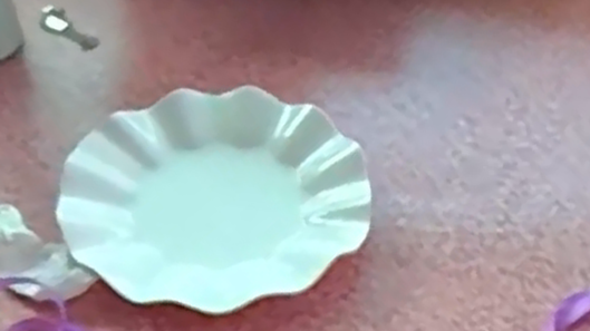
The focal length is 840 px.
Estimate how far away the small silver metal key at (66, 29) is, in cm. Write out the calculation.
Edges: (41, 13), (99, 42)
True size ≈ 5.2 cm
Apparent size = √((99 − 41)² + (42 − 13)²) = 65 px
Distance = focal length × true size ÷ apparent size = 840 × 5.2 ÷ 65 = 67.2 cm
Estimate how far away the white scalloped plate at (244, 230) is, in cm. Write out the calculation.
Edges: (56, 203), (371, 203)
True size ≈ 19.6 cm
Apparent size = 371 − 56 = 315 px
Distance = focal length × true size ÷ apparent size = 840 × 19.6 ÷ 315 = 52.3 cm
